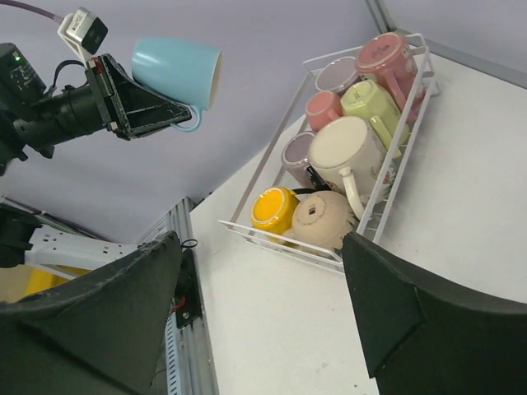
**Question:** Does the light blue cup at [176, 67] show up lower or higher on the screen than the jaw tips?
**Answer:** Higher.

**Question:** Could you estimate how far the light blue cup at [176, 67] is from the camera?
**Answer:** 15.4 inches.

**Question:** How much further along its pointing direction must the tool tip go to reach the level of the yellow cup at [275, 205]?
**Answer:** 9.6 inches.

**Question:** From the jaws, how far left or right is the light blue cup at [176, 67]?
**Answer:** 4.2 inches to the left.

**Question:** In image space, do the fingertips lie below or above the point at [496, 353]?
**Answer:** Above.

